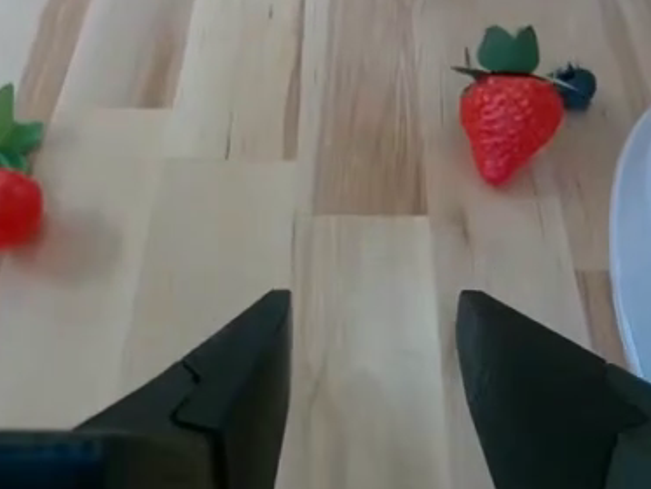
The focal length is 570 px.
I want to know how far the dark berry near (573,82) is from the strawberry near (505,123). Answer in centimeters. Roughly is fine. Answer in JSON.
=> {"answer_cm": 4}
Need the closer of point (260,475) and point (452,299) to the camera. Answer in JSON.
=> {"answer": "point (260,475)"}
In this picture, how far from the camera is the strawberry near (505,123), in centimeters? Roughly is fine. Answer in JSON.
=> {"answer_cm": 17}
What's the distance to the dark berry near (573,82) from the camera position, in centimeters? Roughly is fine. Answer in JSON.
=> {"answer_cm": 19}
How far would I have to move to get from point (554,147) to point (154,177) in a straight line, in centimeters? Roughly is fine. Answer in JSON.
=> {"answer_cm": 14}
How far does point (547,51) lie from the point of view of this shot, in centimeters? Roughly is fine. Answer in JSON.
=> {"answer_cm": 21}
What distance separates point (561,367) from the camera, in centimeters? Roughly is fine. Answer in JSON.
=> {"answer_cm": 7}
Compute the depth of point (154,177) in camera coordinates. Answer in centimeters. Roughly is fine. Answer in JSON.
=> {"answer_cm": 19}
